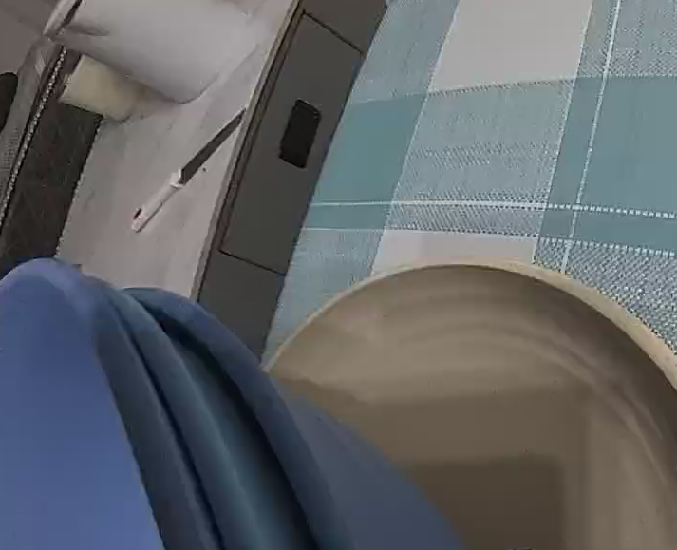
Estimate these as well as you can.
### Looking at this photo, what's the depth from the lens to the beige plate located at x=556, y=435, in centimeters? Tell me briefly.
It's roughly 15.0 cm from the lens.

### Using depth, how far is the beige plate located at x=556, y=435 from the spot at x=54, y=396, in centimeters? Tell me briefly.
Best guess: 14.1 cm.

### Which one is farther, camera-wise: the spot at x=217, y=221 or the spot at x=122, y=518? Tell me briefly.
The more distant is the spot at x=217, y=221.

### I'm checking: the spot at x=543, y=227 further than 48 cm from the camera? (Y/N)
N

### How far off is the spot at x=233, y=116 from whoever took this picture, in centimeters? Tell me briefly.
That's 60.9 cm.

